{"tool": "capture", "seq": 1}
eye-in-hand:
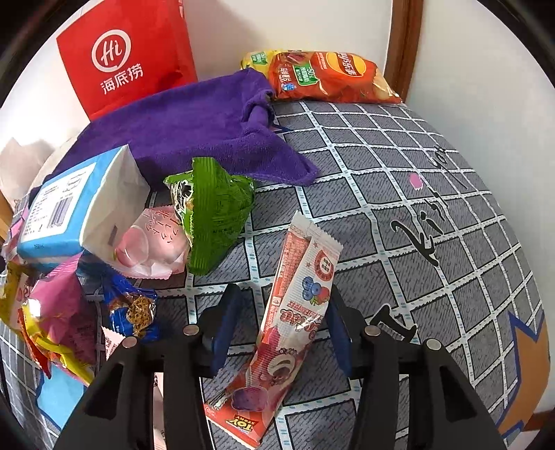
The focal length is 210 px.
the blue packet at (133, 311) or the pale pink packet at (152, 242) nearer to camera blue packet
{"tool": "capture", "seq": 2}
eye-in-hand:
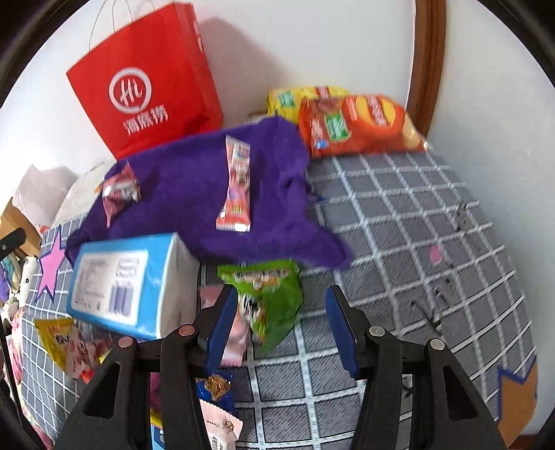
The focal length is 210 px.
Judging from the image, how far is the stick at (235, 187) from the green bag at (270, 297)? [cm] 13.6
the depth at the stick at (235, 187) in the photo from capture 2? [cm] 23.0
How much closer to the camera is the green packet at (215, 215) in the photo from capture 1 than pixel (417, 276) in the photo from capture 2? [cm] 7.0
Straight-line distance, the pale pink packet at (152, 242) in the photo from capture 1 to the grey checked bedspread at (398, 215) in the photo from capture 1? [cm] 17.7
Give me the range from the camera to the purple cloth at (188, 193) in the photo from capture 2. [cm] 26.7
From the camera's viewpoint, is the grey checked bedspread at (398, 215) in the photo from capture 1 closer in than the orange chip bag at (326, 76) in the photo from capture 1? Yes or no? Yes
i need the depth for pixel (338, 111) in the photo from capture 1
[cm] 23.8
